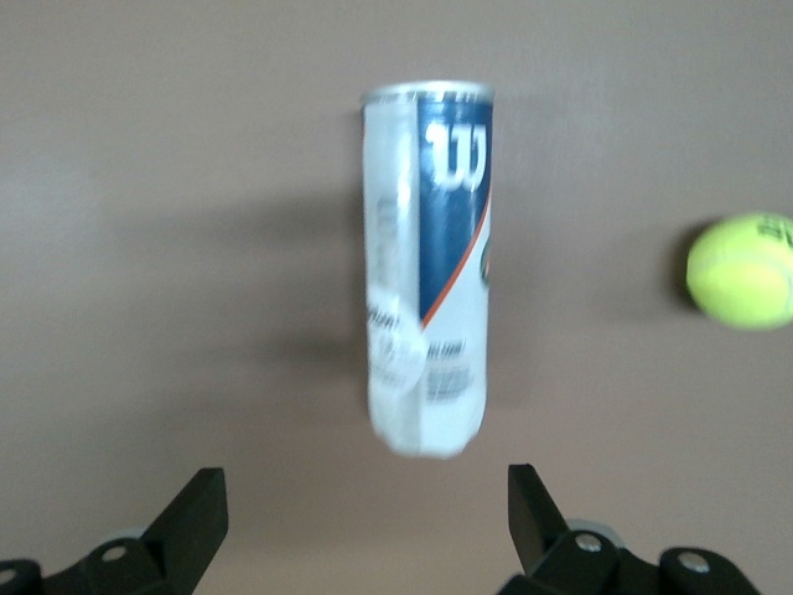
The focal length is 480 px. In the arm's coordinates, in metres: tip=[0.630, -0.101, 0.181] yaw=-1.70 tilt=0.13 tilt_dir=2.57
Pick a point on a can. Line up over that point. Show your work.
Can: pixel (426, 268)
Spot straight below the gripper: (390, 352)
Gap right in the image ≈ 0.022 m
Gap up in the image ≈ 0.051 m
Image right, in the arm's axes = (cos(yaw), sin(yaw)) = (cos(-1.70), sin(-1.70)) = (-0.129, -0.992)
Image up, in the arm's axes = (-sin(yaw), cos(yaw)) = (0.992, -0.129)
Move = gap right × image right + gap up × image up = 0.022 × (-0.129, -0.992) + 0.051 × (0.992, -0.129) = (0.048, -0.028) m
Target = tip + move = (0.630, -0.101) + (0.048, -0.028) = (0.678, -0.129) m
Distance to move = √(0.048² + (-0.028)²) = 0.056 m
Already lined up (within 0.02 m)? 0.056 ≥ 0.02, so no
